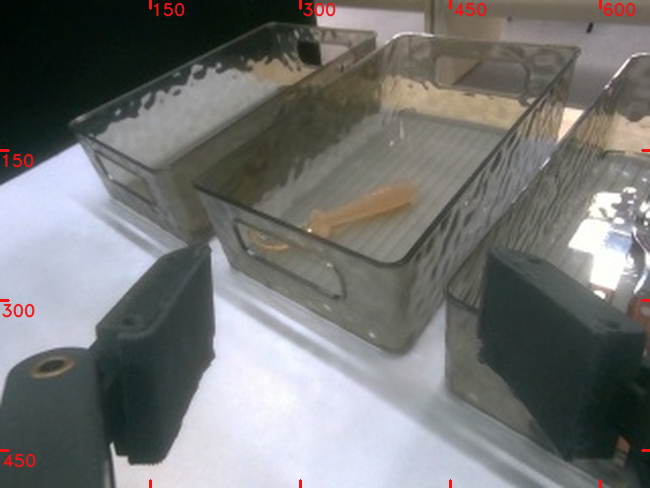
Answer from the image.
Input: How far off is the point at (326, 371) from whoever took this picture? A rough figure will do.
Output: About 252 mm.
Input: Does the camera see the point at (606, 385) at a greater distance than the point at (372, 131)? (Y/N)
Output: N.
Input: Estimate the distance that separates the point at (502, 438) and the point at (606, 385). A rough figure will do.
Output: About 164 mm.
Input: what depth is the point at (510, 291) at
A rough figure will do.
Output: About 88 mm.
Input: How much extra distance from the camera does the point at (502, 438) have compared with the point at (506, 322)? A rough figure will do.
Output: About 122 mm.
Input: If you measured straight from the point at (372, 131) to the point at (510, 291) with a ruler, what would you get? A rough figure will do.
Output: About 361 mm.
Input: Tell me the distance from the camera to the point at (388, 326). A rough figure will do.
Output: About 232 mm.
